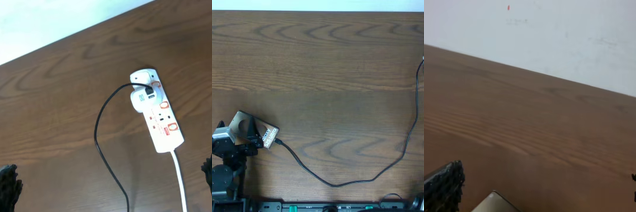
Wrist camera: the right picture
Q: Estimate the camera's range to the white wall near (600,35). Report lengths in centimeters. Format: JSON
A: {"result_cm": 52.1}
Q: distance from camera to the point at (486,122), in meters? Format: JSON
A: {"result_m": 0.373}
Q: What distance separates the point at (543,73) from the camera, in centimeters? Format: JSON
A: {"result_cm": 61.4}
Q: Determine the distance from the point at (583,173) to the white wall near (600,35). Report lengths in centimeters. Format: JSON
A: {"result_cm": 39.5}
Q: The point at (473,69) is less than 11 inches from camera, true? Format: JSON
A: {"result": false}
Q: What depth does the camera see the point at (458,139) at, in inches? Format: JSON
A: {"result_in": 13.0}
